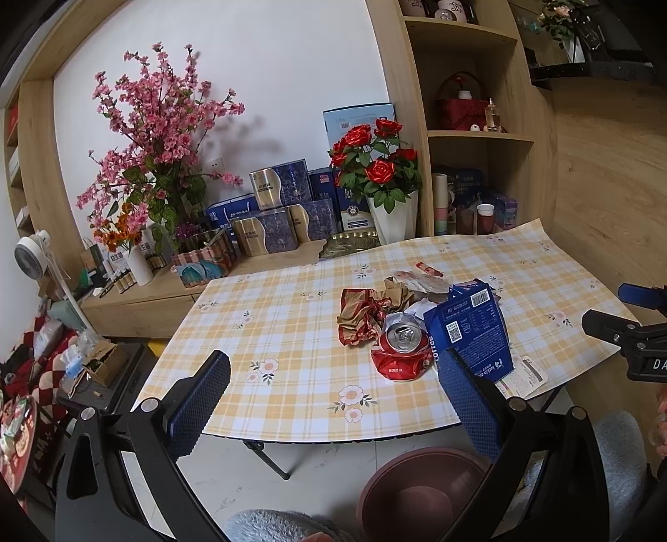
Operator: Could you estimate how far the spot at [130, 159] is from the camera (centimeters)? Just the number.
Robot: 71.6
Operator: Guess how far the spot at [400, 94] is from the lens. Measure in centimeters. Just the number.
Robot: 68.1
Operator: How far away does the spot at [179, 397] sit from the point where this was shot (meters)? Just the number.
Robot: 0.071
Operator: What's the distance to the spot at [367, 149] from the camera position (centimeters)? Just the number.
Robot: 64.3
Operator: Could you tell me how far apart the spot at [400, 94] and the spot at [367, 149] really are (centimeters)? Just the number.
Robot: 29.3
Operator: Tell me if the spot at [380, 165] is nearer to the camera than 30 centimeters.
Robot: no
